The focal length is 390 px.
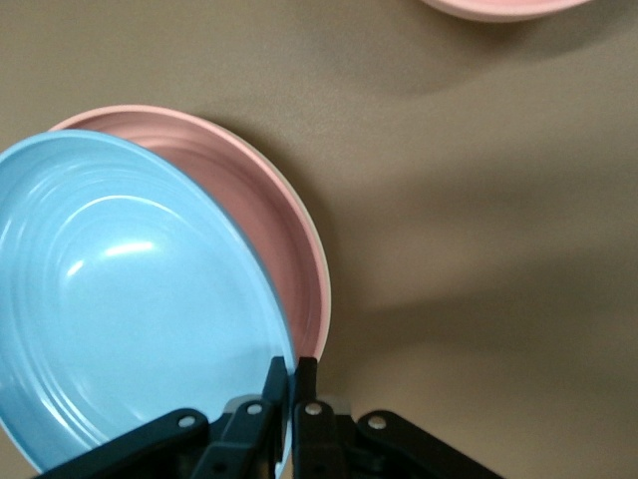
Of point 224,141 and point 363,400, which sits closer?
point 224,141

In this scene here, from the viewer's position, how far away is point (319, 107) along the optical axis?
0.209m

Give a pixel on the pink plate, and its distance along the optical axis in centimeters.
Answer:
(269, 220), 19.8 centimeters

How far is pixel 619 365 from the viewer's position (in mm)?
209

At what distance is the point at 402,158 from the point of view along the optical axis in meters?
0.208

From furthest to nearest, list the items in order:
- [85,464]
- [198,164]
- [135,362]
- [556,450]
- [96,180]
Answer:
[556,450] > [198,164] > [135,362] > [96,180] > [85,464]

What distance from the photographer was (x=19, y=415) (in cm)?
18.1

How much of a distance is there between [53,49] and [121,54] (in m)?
0.046

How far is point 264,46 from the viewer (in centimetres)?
20.8

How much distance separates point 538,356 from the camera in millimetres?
216

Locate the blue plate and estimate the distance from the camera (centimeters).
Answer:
[129, 298], 17.6 centimeters

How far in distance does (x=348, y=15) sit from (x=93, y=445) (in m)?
0.250

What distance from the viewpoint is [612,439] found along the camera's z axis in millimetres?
218

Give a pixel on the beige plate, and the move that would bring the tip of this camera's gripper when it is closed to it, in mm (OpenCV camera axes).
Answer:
[314, 239], offset (7, -60, 33)

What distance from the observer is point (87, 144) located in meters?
0.143

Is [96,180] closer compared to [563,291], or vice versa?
[96,180]

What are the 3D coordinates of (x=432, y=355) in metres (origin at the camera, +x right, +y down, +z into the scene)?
(0.065, 0.068, 0.227)

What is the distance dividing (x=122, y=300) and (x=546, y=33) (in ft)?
0.780

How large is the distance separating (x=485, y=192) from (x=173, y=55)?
0.190m

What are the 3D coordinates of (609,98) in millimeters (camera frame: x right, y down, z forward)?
(140, -69, 185)
